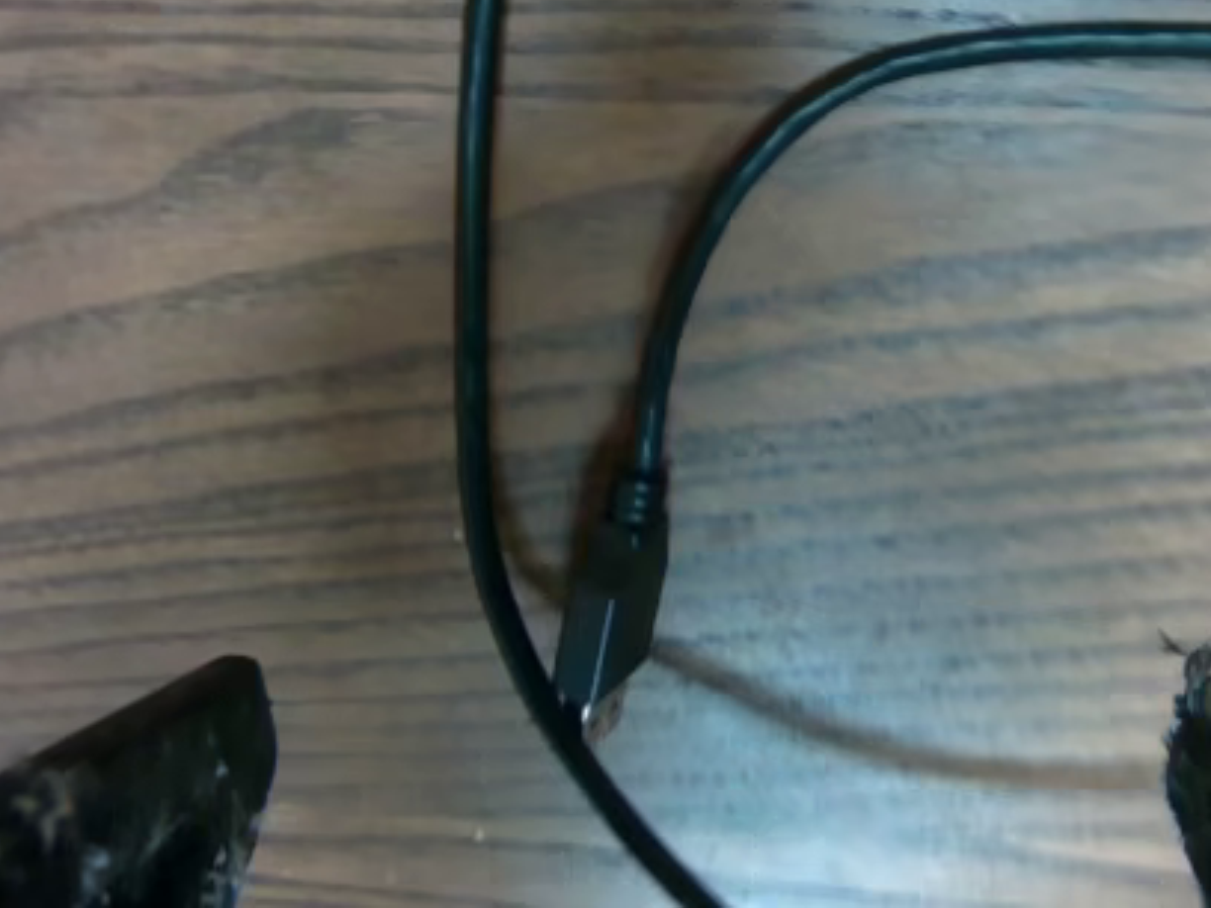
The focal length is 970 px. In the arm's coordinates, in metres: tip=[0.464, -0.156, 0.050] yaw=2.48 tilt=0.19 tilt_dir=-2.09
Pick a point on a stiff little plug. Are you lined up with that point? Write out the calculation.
Stiff little plug: at (606, 627)
Spot straight below the gripper: (737, 502)
Offset right in the picture ≈ -0.019 m
Offset up in the picture ≈ -0.013 m
Picture right, in the arm's axes = (cos(yaw), sin(yaw)) = (cos(2.48), sin(2.48)) = (-0.789, 0.614)
Picture up, in the arm's axes = (-sin(yaw), cos(yaw)) = (-0.614, -0.789)
Move = offset right × picture right + offset up × picture up = -0.019 × (-0.789, 0.614) + (-0.013) × (-0.614, -0.789) = (0.023, -0.001) m
New position = tip + move = (0.464, -0.156) + (0.023, -0.001) = (0.487, -0.157) m
Length of the move = √(0.023² + (-0.001)²) = 0.023 m
Lined up (within 0.02 m)? 0.023 ≥ 0.02, so no
